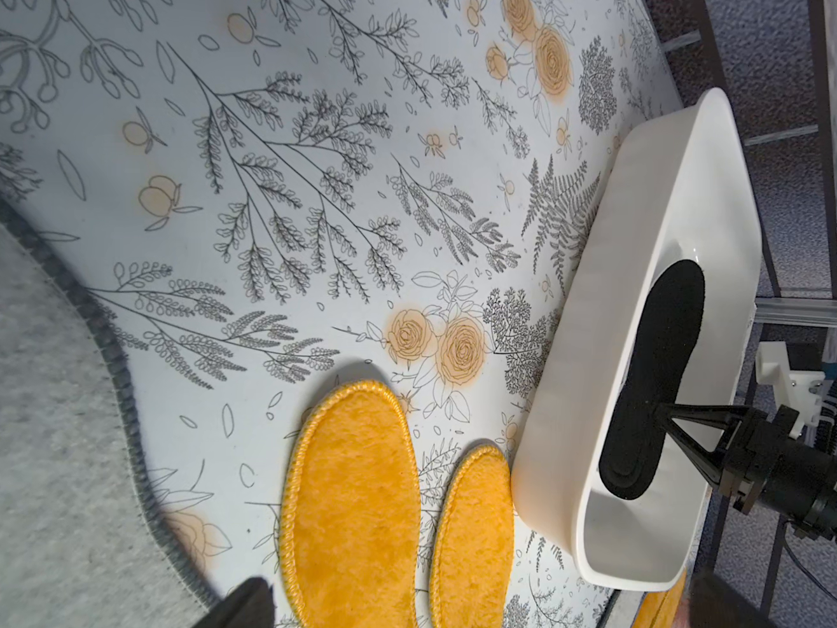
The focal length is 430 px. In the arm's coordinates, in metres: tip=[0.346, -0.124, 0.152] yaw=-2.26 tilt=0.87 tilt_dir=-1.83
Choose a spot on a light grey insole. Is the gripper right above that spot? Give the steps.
Light grey insole: at (13, 562)
Spot straight below the gripper: (250, 448)
Gap right in the image ≈ -0.072 m
Gap up in the image ≈ -0.014 m
Image right, in the arm's axes = (cos(yaw), sin(yaw)) = (cos(-2.26), sin(-2.26)) = (-0.636, -0.772)
Image up, in the arm's axes = (-sin(yaw), cos(yaw)) = (0.772, -0.636)
Move = gap right × image right + gap up × image up = -0.072 × (-0.636, -0.772) + (-0.014) × (0.772, -0.636) = (0.035, 0.064) m
New position = tip + move = (0.346, -0.124) + (0.035, 0.064) = (0.381, -0.060) m
Length of the move = √(0.035² + 0.064²) = 0.073 m
Lined up (within 0.02 m)? 0.073 ≥ 0.02, so no
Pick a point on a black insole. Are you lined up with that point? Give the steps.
Black insole: at (654, 381)
Spot straight below the gripper: (250, 448)
Gap right in the image ≈ 0.368 m
Gap up in the image ≈ -0.026 m (measured in the arm's xy plane; from this camera angle, the point appears above the landing spot)
Image right, in the arm's axes = (cos(yaw), sin(yaw)) = (cos(-2.26), sin(-2.26)) = (-0.636, -0.772)
Image up, in the arm's axes = (-sin(yaw), cos(yaw)) = (0.772, -0.636)
Move = gap right × image right + gap up × image up = 0.368 × (-0.636, -0.772) + (-0.026) × (0.772, -0.636) = (-0.254, -0.268) m
New position = tip + move = (0.346, -0.124) + (-0.254, -0.268) = (0.092, -0.392) m
Length of the move = √((-0.254)² + (-0.268)²) = 0.369 m
Lined up (within 0.02 m)? 0.369 ≥ 0.02, so no
